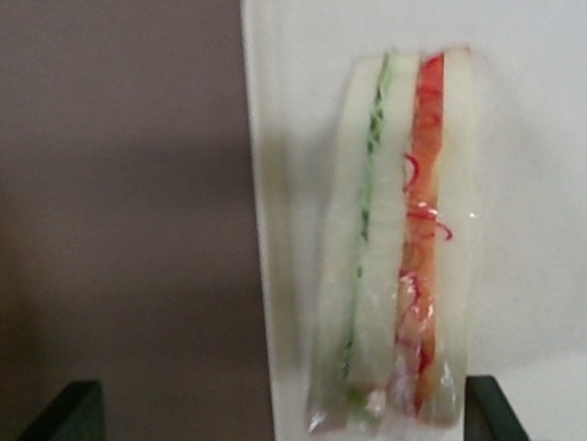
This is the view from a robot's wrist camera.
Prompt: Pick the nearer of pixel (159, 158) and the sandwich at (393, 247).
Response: Comparing how far pixel (159, 158) and the sandwich at (393, 247) are from the camera, the nearer is the sandwich at (393, 247).

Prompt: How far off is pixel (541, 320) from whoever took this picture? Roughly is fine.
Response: Pixel (541, 320) sits 27 centimetres from the camera.

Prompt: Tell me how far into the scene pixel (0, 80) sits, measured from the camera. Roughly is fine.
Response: Looking through the camera, pixel (0, 80) is about 31 centimetres away.

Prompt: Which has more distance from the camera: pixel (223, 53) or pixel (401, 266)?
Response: For pixel (401, 266) versus pixel (223, 53), the deeper object is pixel (223, 53).

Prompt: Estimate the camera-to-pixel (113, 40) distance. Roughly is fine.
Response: The camera is separated from pixel (113, 40) by 29 centimetres.

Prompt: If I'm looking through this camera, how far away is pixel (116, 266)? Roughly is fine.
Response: The camera sees pixel (116, 266) at a depth of 32 centimetres.

